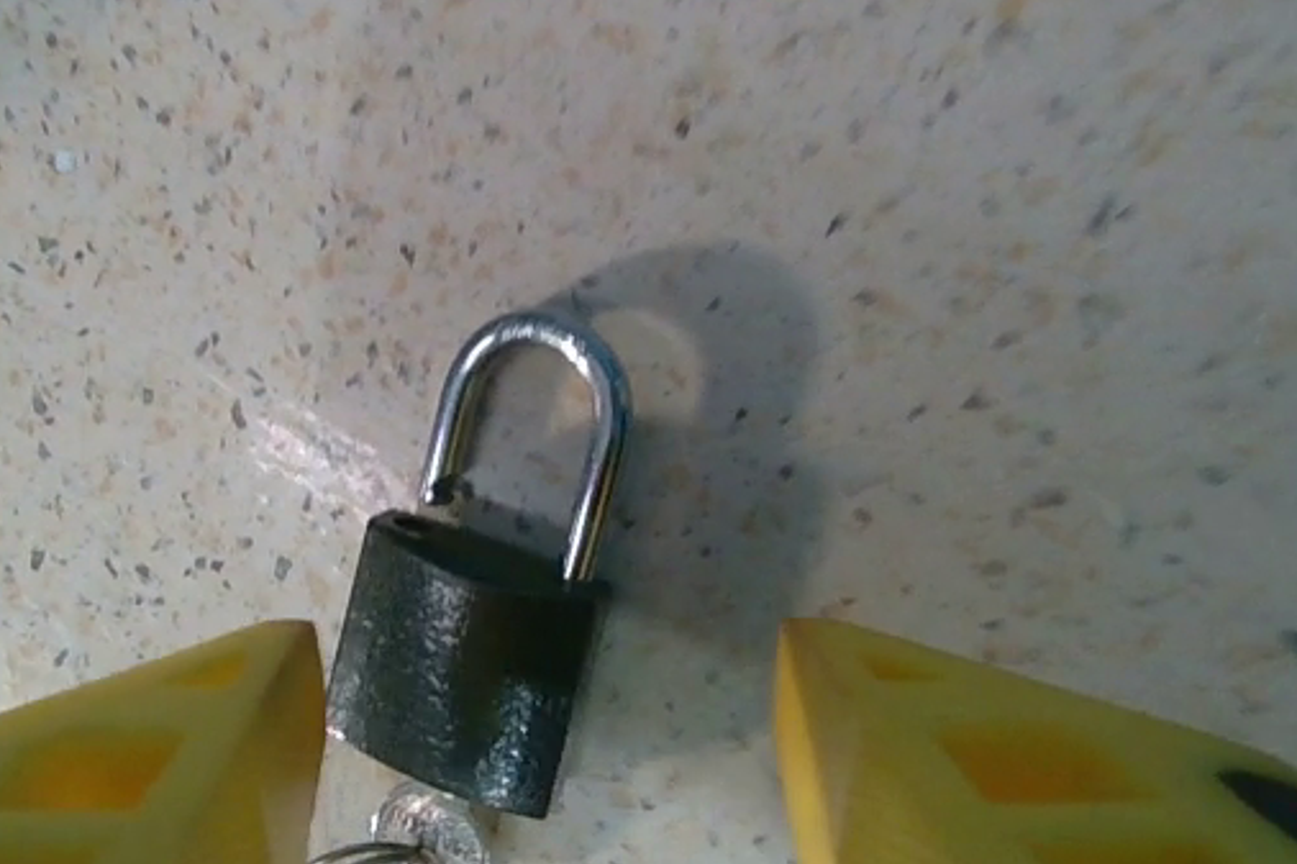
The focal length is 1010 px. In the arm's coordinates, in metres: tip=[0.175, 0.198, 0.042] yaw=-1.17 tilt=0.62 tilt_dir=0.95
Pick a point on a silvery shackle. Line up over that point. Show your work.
Silvery shackle: pixel (531, 406)
Spot straight below the gripper: (638, 598)
Offset right in the image ≈ -0.014 m
Offset up in the image ≈ 0.022 m
Image right, in the arm's axes = (cos(yaw), sin(yaw)) = (cos(-1.17), sin(-1.17)) = (0.390, -0.921)
Image up, in the arm's axes = (-sin(yaw), cos(yaw)) = (0.921, 0.390)
Move = offset right · image right + offset up · image up = -0.014 · (0.390, -0.921) + 0.022 · (0.921, 0.390) = (0.015, 0.021) m
Target = tip + move = (0.175, 0.198) + (0.015, 0.021) = (0.190, 0.219) m
Distance to move = √(0.015² + 0.021²) = 0.026 m
Lined up before moving (within 0.02 m)? 0.026 ≥ 0.02, so no
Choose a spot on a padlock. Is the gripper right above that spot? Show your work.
Padlock: pixel (475, 660)
Spot straight below the gripper: (638, 598)
Offset right in the image ≈ -0.015 m
Offset up in the image ≈ -0.005 m
Image right, in the arm's axes = (cos(yaw), sin(yaw)) = (cos(-1.17), sin(-1.17)) = (0.390, -0.921)
Image up, in the arm's axes = (-sin(yaw), cos(yaw)) = (0.921, 0.390)
Move = offset right · image right + offset up · image up = -0.015 · (0.390, -0.921) + (-0.005) · (0.921, 0.390) = (-0.010, 0.012) m
Target = tip + move = (0.175, 0.198) + (-0.010, 0.012) = (0.165, 0.210) m
Distance to move = √((-0.010)² + 0.012²) = 0.016 m
Lined up (within 0.02 m)? 0.016 < 0.02, so yes
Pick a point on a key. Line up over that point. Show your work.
Key: pixel (439, 860)
Spot straight below the gripper: (638, 598)
Offset right in the image ≈ -0.029 m
Offset up in the image ≈ -0.037 m
Image right, in the arm's axes = (cos(yaw), sin(yaw)) = (cos(-1.17), sin(-1.17)) = (0.390, -0.921)
Image up, in the arm's axes = (-sin(yaw), cos(yaw)) = (0.921, 0.390)
Move = offset right · image right + offset up · image up = -0.029 · (0.390, -0.921) + (-0.037) · (0.921, 0.390) = (-0.045, 0.012) m
Target = tip + move = (0.175, 0.198) + (-0.045, 0.012) = (0.130, 0.210) m
Distance to move = √((-0.045)² + 0.012²) = 0.047 m
Lined up before moving (within 0.02 m)? 0.047 ≥ 0.02, so no
